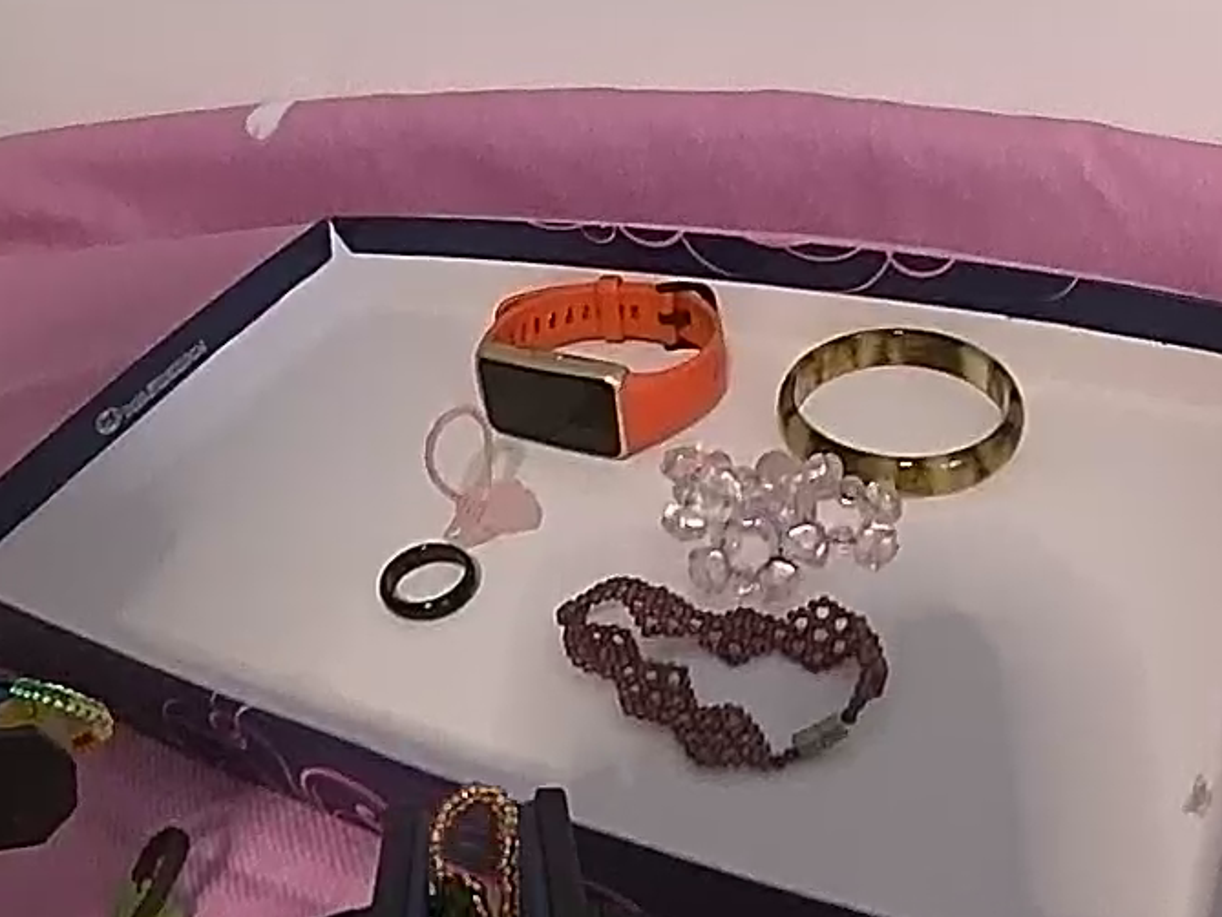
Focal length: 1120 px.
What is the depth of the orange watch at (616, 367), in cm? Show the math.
True size ≈ 6.3 cm
Opposite edges: (477, 367), (727, 367)
Size in the image = 727 - 477 = 250 px
Distance from the camera = focal length · true size / size in the image = 1120 · 6.3 / 250 = 28.2 cm
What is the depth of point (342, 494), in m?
0.290
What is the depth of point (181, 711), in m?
0.215
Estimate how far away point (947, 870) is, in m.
0.172
